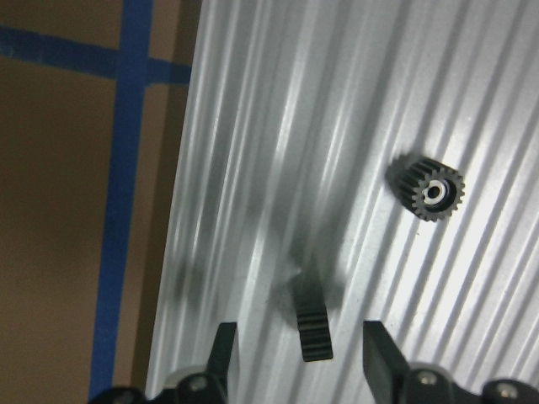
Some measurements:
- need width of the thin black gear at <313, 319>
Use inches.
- around 0.4in
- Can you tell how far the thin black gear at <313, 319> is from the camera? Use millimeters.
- around 153mm
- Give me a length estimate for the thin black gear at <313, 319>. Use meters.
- around 0.018m
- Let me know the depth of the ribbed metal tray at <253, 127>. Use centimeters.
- around 14.2cm
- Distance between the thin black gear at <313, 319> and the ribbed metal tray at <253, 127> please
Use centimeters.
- around 7.8cm
